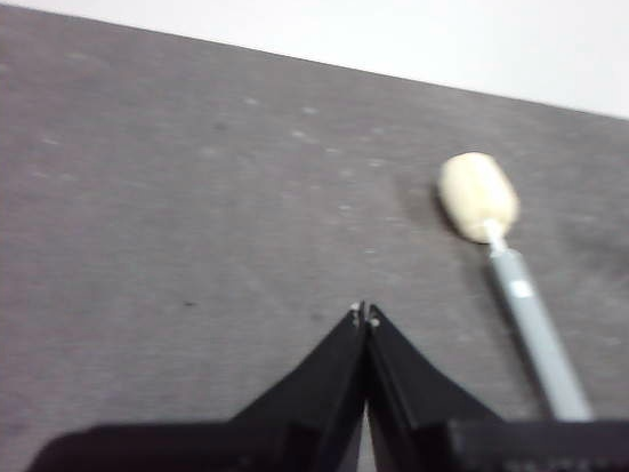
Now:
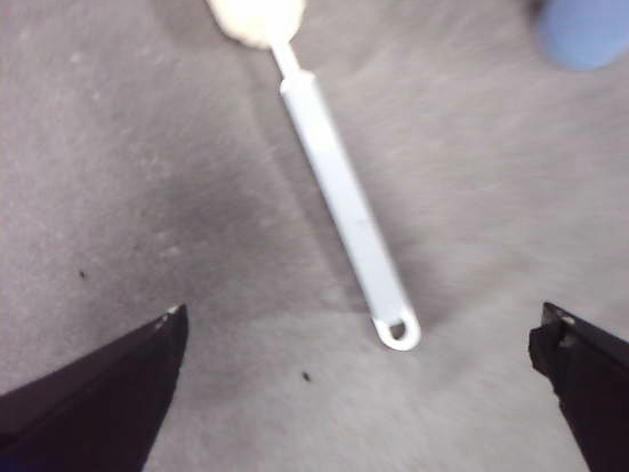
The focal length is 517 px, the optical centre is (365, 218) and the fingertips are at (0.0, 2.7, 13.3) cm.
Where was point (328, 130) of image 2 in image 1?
[527, 290]
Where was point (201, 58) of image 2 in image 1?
[427, 233]
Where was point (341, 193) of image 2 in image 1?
[537, 331]
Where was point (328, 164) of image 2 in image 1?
[526, 309]
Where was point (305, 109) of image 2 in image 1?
[511, 271]
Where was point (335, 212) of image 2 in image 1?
[530, 342]
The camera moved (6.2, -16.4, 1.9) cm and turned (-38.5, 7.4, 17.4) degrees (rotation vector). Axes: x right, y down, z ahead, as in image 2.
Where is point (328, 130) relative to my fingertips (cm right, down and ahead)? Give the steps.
In image 1: (527, 290)
Lens distortion: small
Without the rotation = (527, 290) rotated by (38.5, -7.4, -17.4) degrees = (433, -132)
Shift in y = -132 - 130 = -262 px
Pixels from centre = -132 - 218 = -350 px
Depth = (focal length × move down - pixels from centre × move ahead) / shift = (517 × (-16.4) - (-350) × 1.9) / (-262) = (-8478.8 - (-665)) / (-262) = -7813.8 / (-262) = 29.8 cm
Right of the camera = (x - centre x) × depth / focal length = (328 - 365) × 29.8 / 517 = -2.1 cm
Down from the camera = (y - centre y) × depth / focal length = (130 - 218) × 29.8 / 517 = -5.1 cm
Offset = (right, down, depth) - fingertips = (-2.1, -5.1, 29.8) - (0.0, 2.7, 13.3) = (-2.1, -7.8, 16.5) cm
Between the fingers? no
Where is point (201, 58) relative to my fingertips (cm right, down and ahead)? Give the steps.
In image 1: (427, 233)
Lens distortion: small
Without the rotation = (427, 233) rotated by (38.5, -7.4, -17.4) degrees = (304, -177)
Shift in y = -177 - 58 = -235 px
Pixels from centre = -177 - 218 = -395 px
Depth = (focal length × move down - pixels from centre × move ahead) / shift = (517 × (-16.4) - (-395) × 1.9) / (-235) = (-8478.8 - (-750.5)) / (-235) = -7728.3 / (-235) = 32.9 cm
Right of the camera ≈ -10.3 cm
Down from the camera ≈ -10.1 cm
Offset = (right, down, depth) - fingertips = (-10.3, -10.1, 32.9) - (0.0, 2.7, 13.3) = (-10.3, -12.8, 19.6) cm
Between the fingers? no
